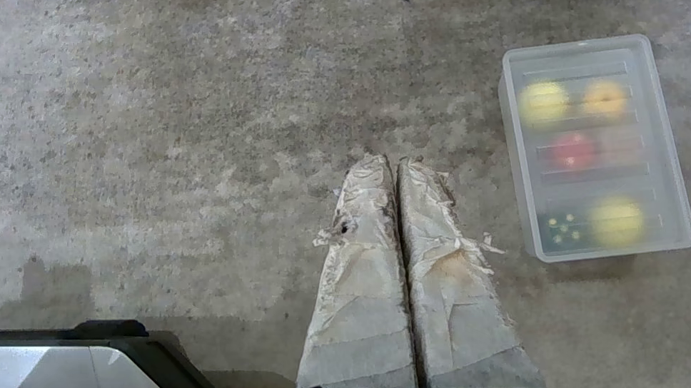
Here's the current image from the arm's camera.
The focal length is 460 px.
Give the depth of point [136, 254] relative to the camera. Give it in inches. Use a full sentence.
Point [136, 254] appears at a camera distance of 26.0 inches.
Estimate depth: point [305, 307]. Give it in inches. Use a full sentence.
The depth at point [305, 307] is 24.7 inches.
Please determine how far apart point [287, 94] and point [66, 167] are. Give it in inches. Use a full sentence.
The Euclidean distance from point [287, 94] to point [66, 167] measures 13.7 inches.
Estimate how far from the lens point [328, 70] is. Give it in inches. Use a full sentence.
Point [328, 70] appears at a camera distance of 27.3 inches.
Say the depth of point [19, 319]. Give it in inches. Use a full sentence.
The picture puts point [19, 319] at a depth of 25.8 inches.
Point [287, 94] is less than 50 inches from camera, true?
yes
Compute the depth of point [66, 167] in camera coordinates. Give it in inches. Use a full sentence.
The distance from the camera to point [66, 167] comes out to 27.5 inches.
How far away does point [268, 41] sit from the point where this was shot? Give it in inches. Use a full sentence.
Point [268, 41] has a depth from the camera of 28.1 inches.
